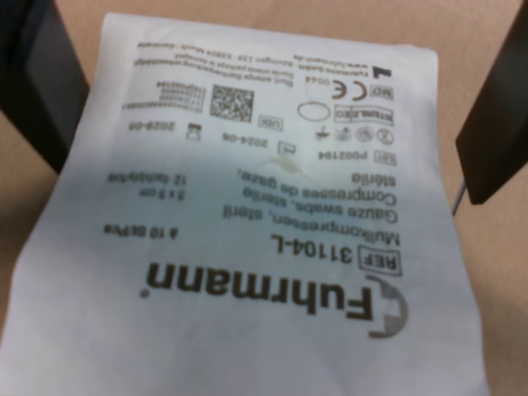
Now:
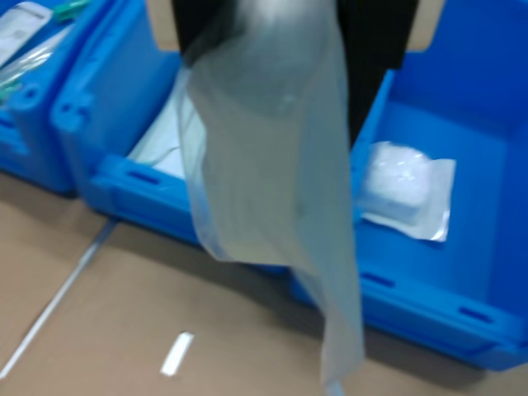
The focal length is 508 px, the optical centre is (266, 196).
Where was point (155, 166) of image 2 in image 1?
out of view
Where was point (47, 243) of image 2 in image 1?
out of view
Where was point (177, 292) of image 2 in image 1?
out of view
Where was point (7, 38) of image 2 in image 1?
out of view
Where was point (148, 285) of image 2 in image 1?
out of view
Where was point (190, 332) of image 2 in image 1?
out of view
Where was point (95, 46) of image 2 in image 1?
out of view
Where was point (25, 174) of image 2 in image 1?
out of view
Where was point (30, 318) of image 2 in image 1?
out of view
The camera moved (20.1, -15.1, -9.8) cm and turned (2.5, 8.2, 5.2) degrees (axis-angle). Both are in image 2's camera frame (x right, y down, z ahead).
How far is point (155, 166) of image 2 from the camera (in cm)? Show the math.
Match in image 1: out of view, so can't triangulate
Estimated depth ≈ 35.8 cm
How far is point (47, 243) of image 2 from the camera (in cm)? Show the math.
Match in image 1: out of view, so can't triangulate
Estimated depth ≈ 33.7 cm
